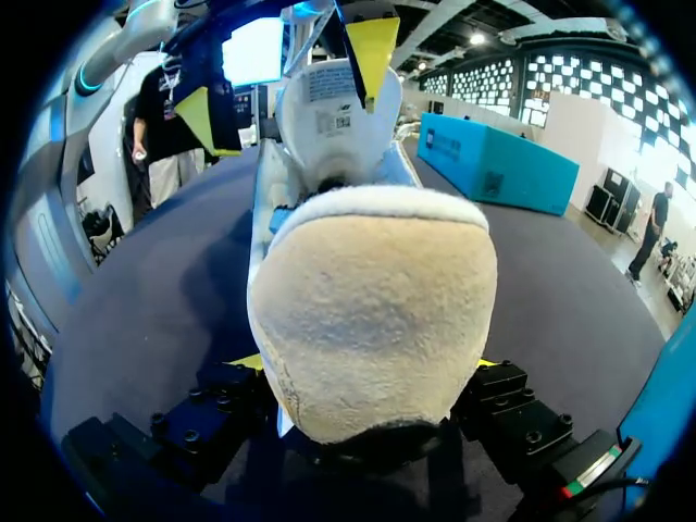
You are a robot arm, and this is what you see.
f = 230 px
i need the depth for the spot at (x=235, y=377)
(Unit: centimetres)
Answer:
Looks like 6.4 cm.
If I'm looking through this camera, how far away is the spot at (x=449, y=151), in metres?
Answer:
The camera is 0.422 m from the spot at (x=449, y=151).
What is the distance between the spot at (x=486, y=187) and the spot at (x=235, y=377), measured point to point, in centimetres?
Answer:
They're about 42.9 cm apart.
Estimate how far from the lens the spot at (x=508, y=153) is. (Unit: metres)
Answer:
0.304 m or so.
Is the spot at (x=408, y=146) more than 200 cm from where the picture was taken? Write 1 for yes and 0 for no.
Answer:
0
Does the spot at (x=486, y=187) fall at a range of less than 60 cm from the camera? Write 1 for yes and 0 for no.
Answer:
1
